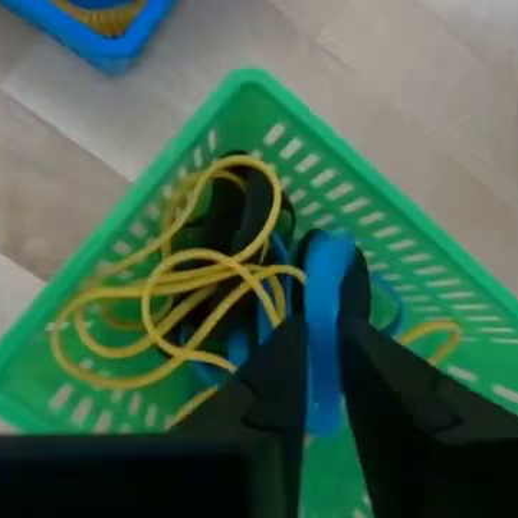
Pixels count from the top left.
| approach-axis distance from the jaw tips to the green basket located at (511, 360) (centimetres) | 5.3 |
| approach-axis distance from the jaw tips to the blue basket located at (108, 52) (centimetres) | 3.6 |
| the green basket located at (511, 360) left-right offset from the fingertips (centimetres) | right by 7.4 |
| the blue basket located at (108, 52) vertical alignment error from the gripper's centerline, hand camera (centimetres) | up by 6.3 |
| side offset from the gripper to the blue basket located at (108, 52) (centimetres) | left by 5.6 |
